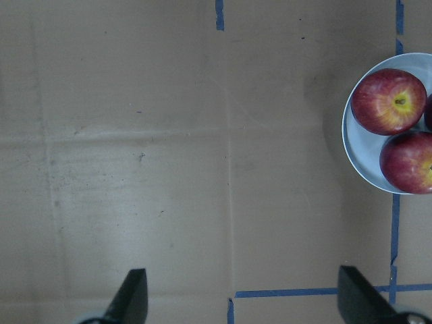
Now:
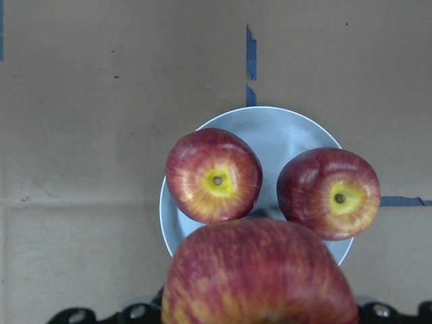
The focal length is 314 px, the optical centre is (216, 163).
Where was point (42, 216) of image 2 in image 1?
[254, 138]
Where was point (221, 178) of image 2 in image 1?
[404, 100]
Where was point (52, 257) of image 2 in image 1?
[261, 166]
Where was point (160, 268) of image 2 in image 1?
[334, 172]
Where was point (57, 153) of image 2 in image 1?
[263, 94]
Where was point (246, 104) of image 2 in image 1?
[396, 52]
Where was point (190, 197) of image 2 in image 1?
[383, 113]
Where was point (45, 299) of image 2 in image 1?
[256, 195]
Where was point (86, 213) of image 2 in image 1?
[283, 135]
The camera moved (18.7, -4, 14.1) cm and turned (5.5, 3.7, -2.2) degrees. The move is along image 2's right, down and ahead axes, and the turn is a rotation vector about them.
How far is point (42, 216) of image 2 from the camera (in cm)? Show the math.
In image 1: (254, 138)
Lens distortion: small
Without the rotation = (254, 138) rotated by (-5.5, -3.7, 2.2) degrees = (234, 169)
Parallax in x = 234 - 42 = 192 px
Pixels from centre = 234 - 216 = 18 px
Depth = (focal length × move right - pixels from centre × move ahead) / parallax = (314 × 18.7 - 18 × 14.1) / 192 = (5871.8 - 253.8) / 192 = 5618 / 192 = 29.3 cm
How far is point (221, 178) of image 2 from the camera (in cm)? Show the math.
In image 1: (404, 100)
Lens distortion: small
Without the rotation = (404, 100) rotated by (-5.5, -3.7, 2.2) degrees = (377, 139)
Parallax in x = 377 - 221 = 156 px
Pixels from centre = 377 - 216 = 161 px
Depth = (focal length × move right - pixels from centre × move ahead) / parallax = (314 × 18.7 - 161 × 14.1) / 156 = (5871.8 - 2270.1) / 156 = 3601.7 / 156 = 23.1 cm
